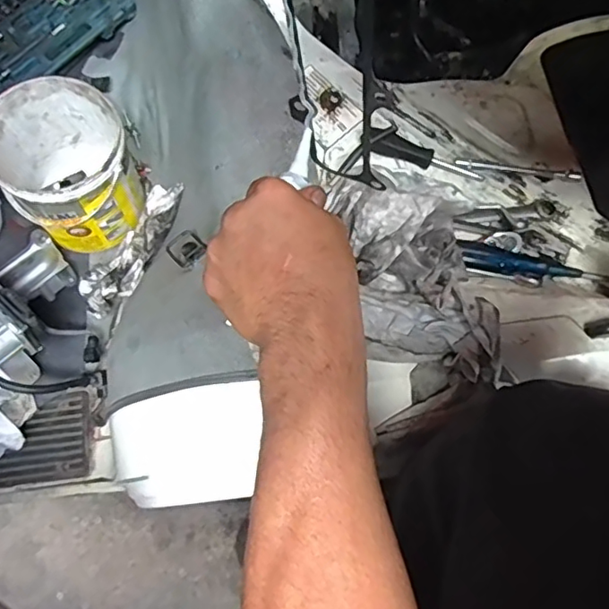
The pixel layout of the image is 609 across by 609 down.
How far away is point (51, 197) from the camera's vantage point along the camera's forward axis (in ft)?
2.320

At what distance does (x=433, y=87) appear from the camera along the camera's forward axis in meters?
0.694

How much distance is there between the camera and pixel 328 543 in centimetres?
26.5

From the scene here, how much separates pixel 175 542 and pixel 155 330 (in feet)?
2.865

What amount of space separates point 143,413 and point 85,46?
628mm

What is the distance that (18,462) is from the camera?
83.9cm

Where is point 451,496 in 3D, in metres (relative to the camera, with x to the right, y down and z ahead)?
(0.085, 0.110, 0.334)

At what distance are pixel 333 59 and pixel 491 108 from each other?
20.6cm

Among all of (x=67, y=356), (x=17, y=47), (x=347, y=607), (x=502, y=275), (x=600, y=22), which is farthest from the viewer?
(x=17, y=47)

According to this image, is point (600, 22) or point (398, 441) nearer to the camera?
point (398, 441)

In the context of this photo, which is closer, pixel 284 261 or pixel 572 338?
pixel 284 261

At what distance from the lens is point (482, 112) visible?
68.3 cm

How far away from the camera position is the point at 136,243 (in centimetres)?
83.2

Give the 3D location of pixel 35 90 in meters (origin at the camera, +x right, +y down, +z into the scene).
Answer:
(-0.357, -0.285, 0.746)

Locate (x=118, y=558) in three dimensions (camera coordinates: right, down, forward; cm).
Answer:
(-40.7, 55.5, 128.2)

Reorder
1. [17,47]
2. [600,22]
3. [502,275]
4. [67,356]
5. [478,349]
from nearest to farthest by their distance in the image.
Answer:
[478,349] → [502,275] → [600,22] → [67,356] → [17,47]

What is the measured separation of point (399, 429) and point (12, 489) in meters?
0.613

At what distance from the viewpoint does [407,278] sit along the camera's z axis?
0.583 meters

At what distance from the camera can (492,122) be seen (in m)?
0.684

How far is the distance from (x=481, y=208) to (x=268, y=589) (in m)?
0.483

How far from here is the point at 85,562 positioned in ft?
4.327

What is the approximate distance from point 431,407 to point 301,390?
0.279 meters

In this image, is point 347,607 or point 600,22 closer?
point 347,607
